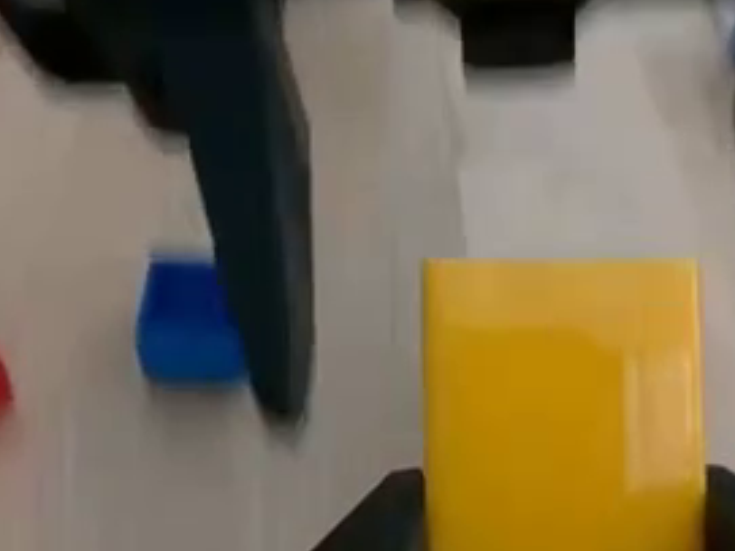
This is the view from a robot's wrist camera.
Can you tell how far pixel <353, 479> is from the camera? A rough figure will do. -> About 24cm.
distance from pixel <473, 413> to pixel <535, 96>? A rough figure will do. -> About 31cm.
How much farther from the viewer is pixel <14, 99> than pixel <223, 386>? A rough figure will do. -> About 9cm.
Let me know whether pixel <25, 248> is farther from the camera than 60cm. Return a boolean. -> False
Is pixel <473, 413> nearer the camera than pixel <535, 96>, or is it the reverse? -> Pixel <473, 413>.
